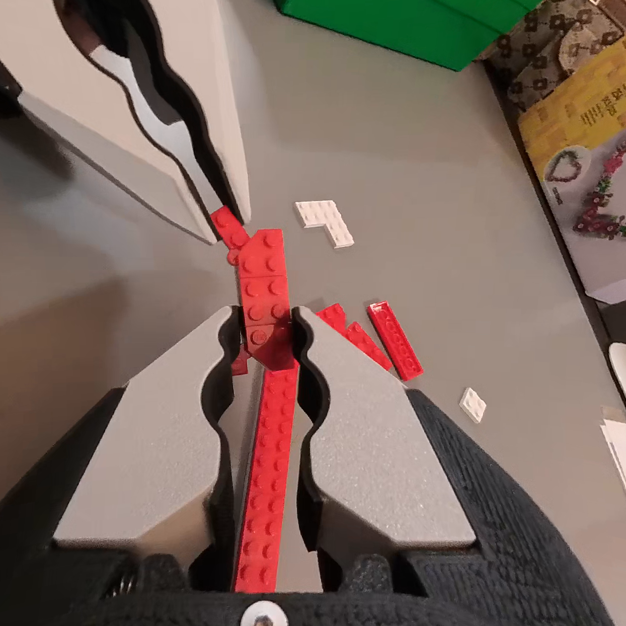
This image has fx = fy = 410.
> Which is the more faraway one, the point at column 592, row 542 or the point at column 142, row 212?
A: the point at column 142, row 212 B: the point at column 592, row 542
B
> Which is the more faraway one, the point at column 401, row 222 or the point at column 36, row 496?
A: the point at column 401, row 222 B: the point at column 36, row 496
A
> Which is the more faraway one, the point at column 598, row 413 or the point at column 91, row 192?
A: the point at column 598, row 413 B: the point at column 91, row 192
A
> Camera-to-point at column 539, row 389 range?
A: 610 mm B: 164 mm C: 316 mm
C
